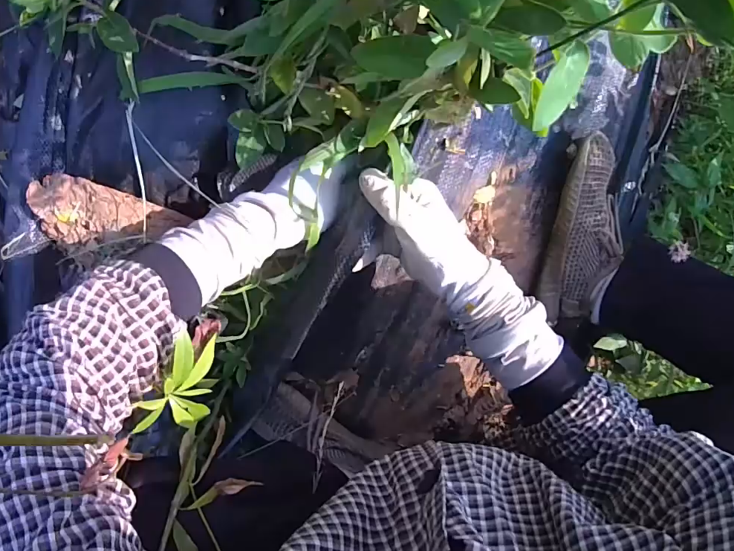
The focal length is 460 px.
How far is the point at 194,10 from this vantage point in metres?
0.34

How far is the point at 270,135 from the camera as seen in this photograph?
36.3 centimetres

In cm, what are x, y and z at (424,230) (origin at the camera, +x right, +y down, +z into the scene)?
(4.4, -3.4, 34.8)

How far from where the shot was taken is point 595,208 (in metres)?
0.49

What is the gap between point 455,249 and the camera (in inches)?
13.90

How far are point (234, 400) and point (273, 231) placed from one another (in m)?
0.26

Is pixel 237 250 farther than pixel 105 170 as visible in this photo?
No

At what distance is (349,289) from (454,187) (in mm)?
157

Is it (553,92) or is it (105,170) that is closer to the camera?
(553,92)

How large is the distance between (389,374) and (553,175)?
1.015 ft

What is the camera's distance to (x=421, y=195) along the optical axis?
1.183 feet

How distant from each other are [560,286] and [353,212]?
0.31m

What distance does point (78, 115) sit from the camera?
0.39m

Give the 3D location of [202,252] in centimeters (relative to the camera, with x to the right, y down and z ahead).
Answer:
(-11.3, -1.6, 30.1)

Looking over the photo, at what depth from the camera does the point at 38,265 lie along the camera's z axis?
422mm

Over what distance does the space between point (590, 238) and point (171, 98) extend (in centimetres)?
47.1

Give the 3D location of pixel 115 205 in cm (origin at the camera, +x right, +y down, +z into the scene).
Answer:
(-23.3, -6.7, 37.8)

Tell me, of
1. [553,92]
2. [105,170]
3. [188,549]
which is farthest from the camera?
[105,170]

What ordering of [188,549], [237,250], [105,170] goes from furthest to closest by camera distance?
[105,170], [237,250], [188,549]

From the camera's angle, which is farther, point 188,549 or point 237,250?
point 237,250

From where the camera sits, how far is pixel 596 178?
46.9cm

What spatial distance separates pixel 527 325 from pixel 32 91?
522mm

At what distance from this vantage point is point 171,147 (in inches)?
14.79
